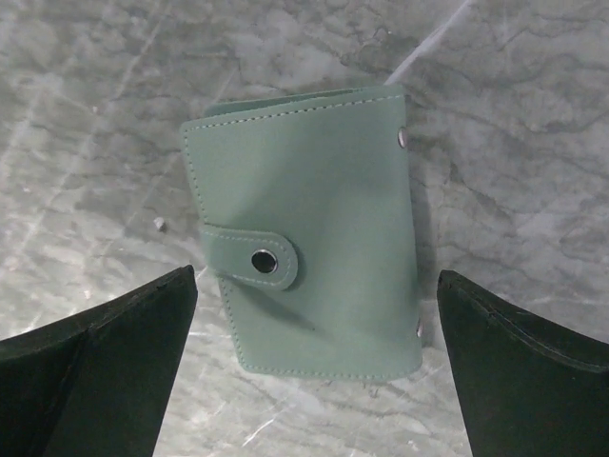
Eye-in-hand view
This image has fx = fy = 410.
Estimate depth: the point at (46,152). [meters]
0.194 m
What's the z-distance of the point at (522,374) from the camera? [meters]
0.079 m
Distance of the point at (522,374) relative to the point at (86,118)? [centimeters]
18.6 cm
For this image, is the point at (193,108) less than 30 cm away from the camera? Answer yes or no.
yes
